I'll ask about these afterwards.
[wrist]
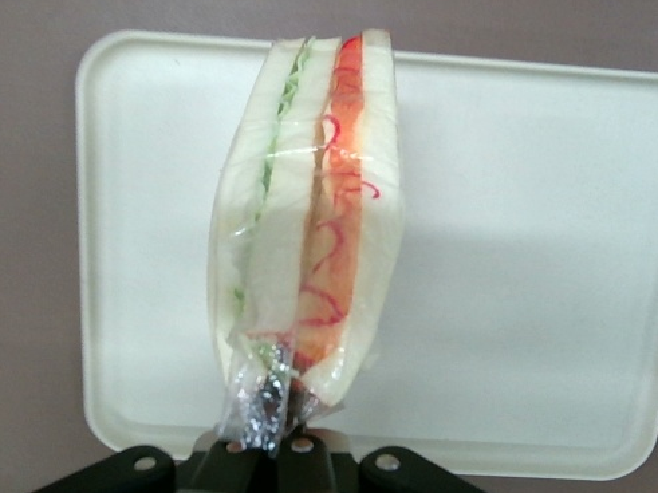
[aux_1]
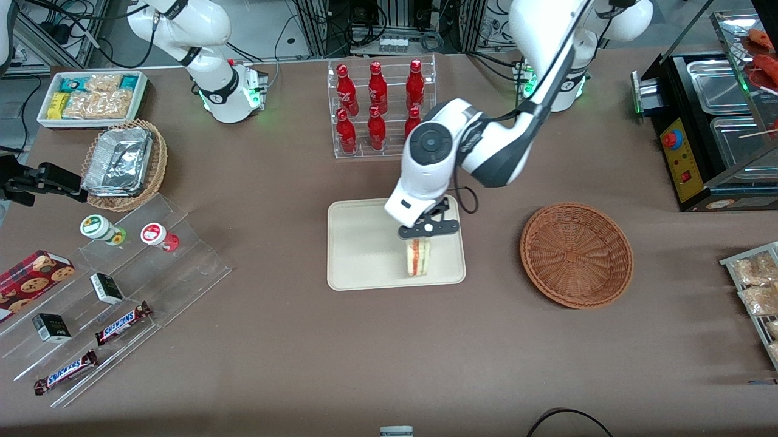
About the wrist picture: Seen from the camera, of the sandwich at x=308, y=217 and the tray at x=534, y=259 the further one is the tray.
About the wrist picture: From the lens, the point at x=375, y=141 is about 5.6 inches away.
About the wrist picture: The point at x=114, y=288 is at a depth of 12.9 inches.
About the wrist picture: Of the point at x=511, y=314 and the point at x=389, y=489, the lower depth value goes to the point at x=389, y=489.
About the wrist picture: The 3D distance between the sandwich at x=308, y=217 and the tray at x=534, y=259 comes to 9.2 inches.
